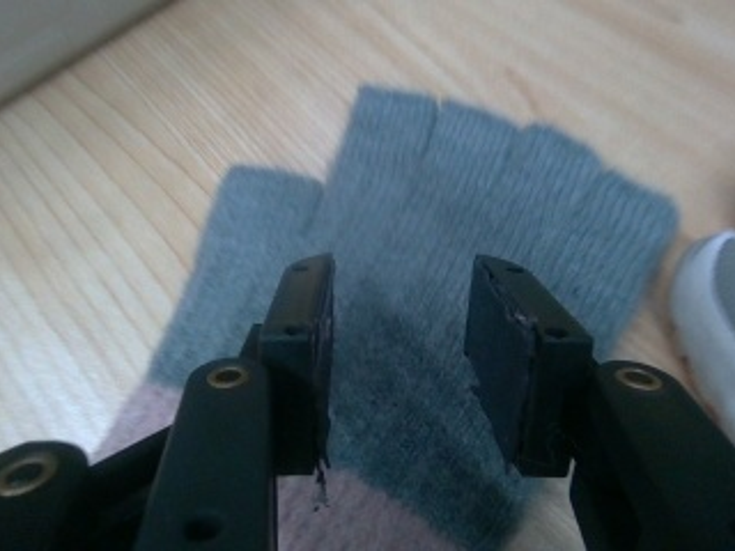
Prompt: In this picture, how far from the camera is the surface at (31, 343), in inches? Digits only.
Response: 5.0

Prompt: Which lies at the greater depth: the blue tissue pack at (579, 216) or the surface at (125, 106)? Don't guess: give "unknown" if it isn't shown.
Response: unknown

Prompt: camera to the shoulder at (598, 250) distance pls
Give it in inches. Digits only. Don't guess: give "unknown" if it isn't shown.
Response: unknown

